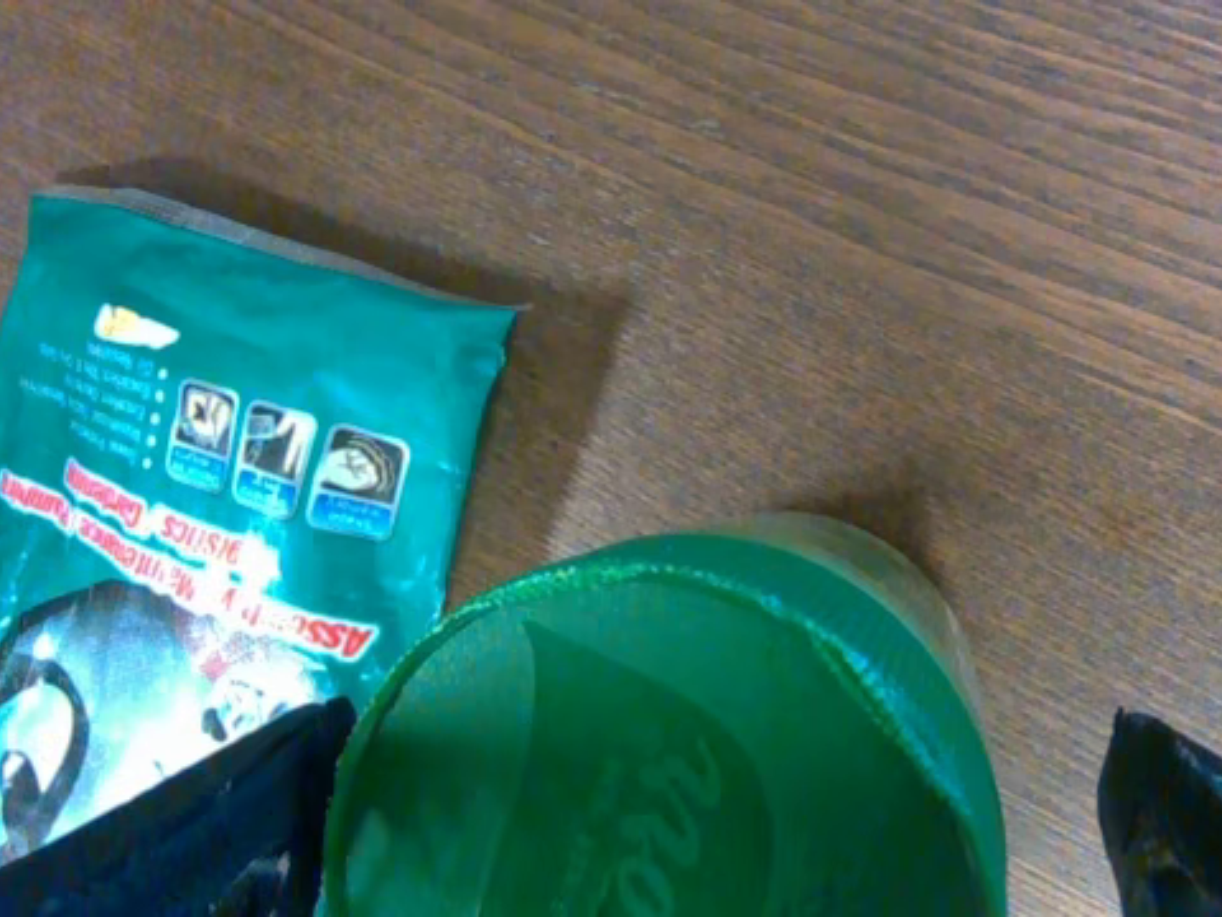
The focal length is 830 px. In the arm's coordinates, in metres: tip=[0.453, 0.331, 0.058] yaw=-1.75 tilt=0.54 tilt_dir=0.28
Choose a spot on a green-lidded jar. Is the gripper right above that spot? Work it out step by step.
Green-lidded jar: at (665, 737)
Spot straight below the gripper: (711, 759)
Error right in the picture ≈ 0.001 m
Error up in the picture ≈ 0.009 m
Picture right, in the arm's axes = (cos(yaw), sin(yaw)) = (cos(-1.75), sin(-1.75)) = (-0.178, -0.984)
Picture up, in the arm's axes = (-sin(yaw), cos(yaw)) = (0.984, -0.178)
Move = error right · picture right + error up · picture up = 0.001 · (-0.178, -0.984) + 0.009 · (0.984, -0.178) = (0.009, -0.003) m
New position = tip + move = (0.453, 0.331) + (0.009, -0.003) = (0.462, 0.328) m
Distance to move = √(0.009² + (-0.003)²) = 0.009 m
Lined up (within 0.02 m)? 0.009 < 0.02, so yes
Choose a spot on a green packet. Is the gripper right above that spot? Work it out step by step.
Green packet: at (238, 390)
Spot straight below the gripper: (711, 759)
Error right in the picture ≈ -0.106 m
Error up in the picture ≈ 0.050 m
Picture right, in the arm's axes = (cos(yaw), sin(yaw)) = (cos(-1.75), sin(-1.75)) = (-0.178, -0.984)
Picture up, in the arm's axes = (-sin(yaw), cos(yaw)) = (0.984, -0.178)
Move = error right · picture right + error up · picture up = -0.106 · (-0.178, -0.984) + 0.050 · (0.984, -0.178) = (0.068, 0.095) m
New position = tip + move = (0.453, 0.331) + (0.068, 0.095) = (0.521, 0.426) m
Distance to move = √(0.068² + 0.095²) = 0.117 m
Lined up (within 0.02 m)? 0.117 ≥ 0.02, so no
